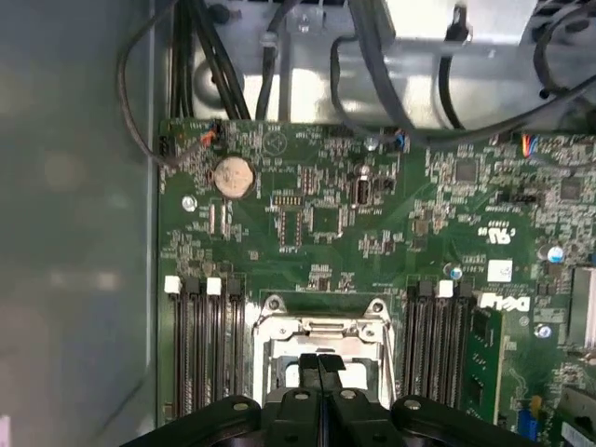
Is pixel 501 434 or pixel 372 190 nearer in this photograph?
pixel 501 434

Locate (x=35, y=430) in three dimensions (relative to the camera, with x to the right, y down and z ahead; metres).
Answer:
(-0.078, 0.060, 0.109)

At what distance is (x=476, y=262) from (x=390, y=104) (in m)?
0.108

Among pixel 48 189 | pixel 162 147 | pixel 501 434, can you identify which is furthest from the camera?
pixel 162 147

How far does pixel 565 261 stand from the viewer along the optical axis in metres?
0.202

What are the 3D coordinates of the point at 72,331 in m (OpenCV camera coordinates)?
(-0.077, 0.035, 0.126)

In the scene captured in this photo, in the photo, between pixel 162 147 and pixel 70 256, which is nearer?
pixel 70 256

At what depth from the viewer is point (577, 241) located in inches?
7.95

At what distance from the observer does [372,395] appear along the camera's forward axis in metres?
0.113

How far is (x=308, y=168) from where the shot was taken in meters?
0.197

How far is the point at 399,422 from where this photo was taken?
0.342ft

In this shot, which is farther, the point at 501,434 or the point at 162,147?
the point at 162,147

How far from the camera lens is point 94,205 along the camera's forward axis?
0.451 feet

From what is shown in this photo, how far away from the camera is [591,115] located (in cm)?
19.6

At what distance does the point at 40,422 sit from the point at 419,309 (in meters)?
0.170

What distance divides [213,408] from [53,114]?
0.328ft

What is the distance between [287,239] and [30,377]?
0.124 m

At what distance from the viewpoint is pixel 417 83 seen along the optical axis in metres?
0.208

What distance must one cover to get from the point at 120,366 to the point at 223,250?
0.073 m

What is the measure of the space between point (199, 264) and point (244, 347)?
2.04 inches

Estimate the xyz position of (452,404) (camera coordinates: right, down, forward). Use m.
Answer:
(0.087, 0.098, 0.204)

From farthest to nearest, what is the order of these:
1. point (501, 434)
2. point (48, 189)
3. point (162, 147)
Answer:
point (162, 147), point (48, 189), point (501, 434)

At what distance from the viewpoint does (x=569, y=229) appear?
20.1 cm
